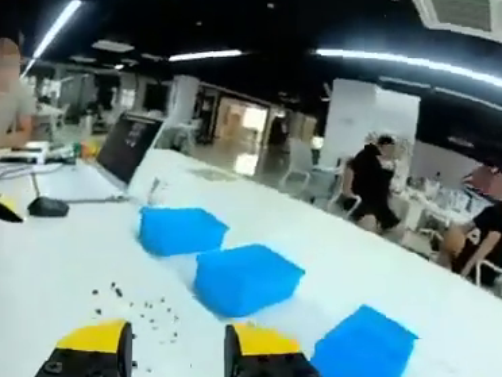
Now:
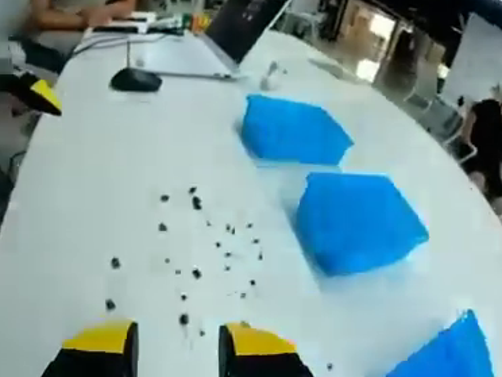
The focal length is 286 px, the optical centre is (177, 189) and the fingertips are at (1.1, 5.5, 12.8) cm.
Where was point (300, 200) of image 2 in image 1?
[195, 274]
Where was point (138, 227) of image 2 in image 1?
[78, 314]
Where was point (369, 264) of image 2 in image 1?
[262, 304]
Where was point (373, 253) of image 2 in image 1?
[263, 295]
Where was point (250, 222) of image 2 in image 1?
[162, 297]
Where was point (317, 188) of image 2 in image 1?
[206, 263]
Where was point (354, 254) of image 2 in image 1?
[248, 300]
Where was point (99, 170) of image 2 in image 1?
[38, 279]
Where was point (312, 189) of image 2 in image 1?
[202, 265]
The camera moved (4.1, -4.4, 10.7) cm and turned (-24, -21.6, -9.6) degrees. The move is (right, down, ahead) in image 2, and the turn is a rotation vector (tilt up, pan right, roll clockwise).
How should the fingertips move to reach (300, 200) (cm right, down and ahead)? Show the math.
In image 1: (195, 274)
Lens distortion: too large to triangulate
Depth ≈ 32.8 cm
Right of the camera ≈ 15.1 cm
Down from the camera ≈ 1.4 cm
Offset = (right, down, depth) − fingertips = (15.1, 1.4, 32.8) − (1.1, 5.5, 12.8) = (14.0, -4.1, 20.0) cm
Between the fingers? no
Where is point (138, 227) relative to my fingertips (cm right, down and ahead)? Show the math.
In image 1: (78, 314)
Lens distortion: too large to triangulate
Depth ≈ 28.7 cm
Right of the camera = (x − centre x) × depth ÷ focal length = (138 − 177) × 28.7 ÷ 286 = -3.9 cm
Down from the camera = (y − centre y) × depth ÷ focal length = (227 − 189) × 28.7 ÷ 286 = 3.8 cm
Offset = (right, down, depth) − fingertips = (-3.9, 3.8, 28.7) − (1.1, 5.5, 12.8) = (-5.0, -1.7, 15.9) cm
Between the fingers? no
